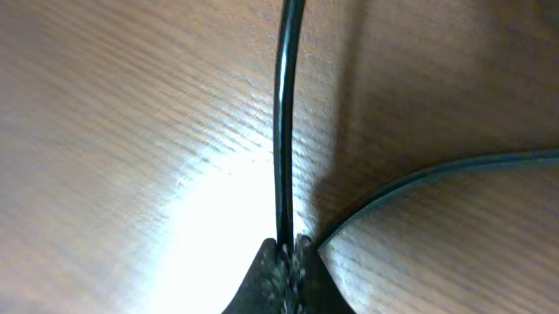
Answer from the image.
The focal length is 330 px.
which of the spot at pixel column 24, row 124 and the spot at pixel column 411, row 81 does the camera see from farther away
Looks like the spot at pixel column 24, row 124.
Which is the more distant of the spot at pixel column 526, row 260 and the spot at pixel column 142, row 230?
My answer is the spot at pixel column 142, row 230.
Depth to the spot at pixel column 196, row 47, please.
The depth is 115 mm.
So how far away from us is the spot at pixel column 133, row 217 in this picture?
Approximately 134 mm.
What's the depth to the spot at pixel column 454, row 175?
Close to 103 mm.
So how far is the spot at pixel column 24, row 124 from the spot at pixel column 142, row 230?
It comes to 68 mm.
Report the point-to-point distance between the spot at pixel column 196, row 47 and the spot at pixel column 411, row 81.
About 74 mm, straight-line.
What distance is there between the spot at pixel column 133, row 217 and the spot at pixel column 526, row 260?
Roughly 142 mm in a straight line.
